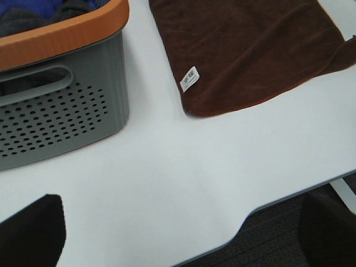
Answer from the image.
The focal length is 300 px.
<question>Distance between end-effector fingertips and the tag at (189,78)?
A) 0.362 meters B) 0.604 meters C) 1.688 meters D) 1.010 meters</question>
<answer>A</answer>
<question>Is the towel at (251,50) found on the right side of the jaws from the camera's view?
A) No B) Yes</question>
<answer>B</answer>
<question>In the wrist cam, what up/down offset separates the end effector's pointing axis from the towel at (251,50)?
A) down 0.023 meters B) up 0.023 meters</question>
<answer>B</answer>
<question>How far past the fingertips, in the pointing direction, is the towel at (251,50)?
A) 0.213 meters B) 0.429 meters C) 0.865 meters D) 0.105 meters</question>
<answer>B</answer>
